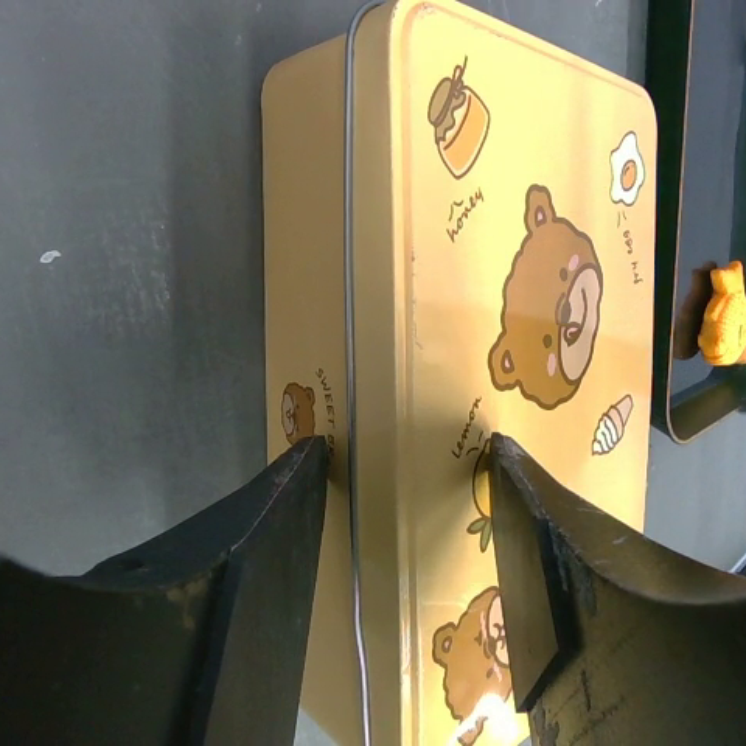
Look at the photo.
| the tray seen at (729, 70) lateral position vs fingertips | 7.2 inches right. |
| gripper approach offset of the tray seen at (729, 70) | 10.7 inches. |
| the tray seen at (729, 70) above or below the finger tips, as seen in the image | Above. |
